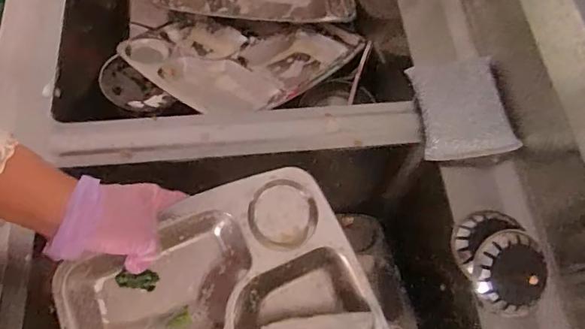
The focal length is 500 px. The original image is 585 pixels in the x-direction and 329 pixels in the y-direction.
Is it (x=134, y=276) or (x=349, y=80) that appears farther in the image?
(x=349, y=80)

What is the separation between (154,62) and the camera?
0.672 meters

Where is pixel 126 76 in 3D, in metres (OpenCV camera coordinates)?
(-0.252, -0.134, 0.754)

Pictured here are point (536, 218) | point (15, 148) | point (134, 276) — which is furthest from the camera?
point (536, 218)

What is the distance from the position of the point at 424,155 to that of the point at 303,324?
0.219 meters

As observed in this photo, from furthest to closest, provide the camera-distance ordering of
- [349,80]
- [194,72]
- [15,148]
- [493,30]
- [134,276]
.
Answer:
1. [349,80]
2. [194,72]
3. [493,30]
4. [134,276]
5. [15,148]

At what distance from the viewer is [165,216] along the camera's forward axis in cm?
42.6

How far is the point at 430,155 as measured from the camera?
517mm

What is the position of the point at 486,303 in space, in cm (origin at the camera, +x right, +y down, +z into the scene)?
(17.6, 12.6, 45.1)

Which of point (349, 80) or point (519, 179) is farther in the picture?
point (349, 80)

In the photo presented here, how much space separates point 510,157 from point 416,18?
0.696 feet

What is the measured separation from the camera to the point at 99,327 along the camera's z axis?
1.351 ft

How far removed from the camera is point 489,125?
1.701 ft

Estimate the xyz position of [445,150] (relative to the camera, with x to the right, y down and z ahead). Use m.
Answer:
(0.158, -0.014, 0.513)

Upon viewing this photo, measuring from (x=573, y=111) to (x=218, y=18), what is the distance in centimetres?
52.3

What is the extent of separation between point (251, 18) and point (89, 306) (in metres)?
0.511

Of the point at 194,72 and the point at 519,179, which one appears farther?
the point at 194,72

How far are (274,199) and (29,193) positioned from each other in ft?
0.632

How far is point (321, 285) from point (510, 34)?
0.348m

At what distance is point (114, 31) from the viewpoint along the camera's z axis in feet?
2.718

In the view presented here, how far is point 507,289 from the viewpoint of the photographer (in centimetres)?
44.2

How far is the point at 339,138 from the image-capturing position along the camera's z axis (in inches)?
20.65

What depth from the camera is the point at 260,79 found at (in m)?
0.694
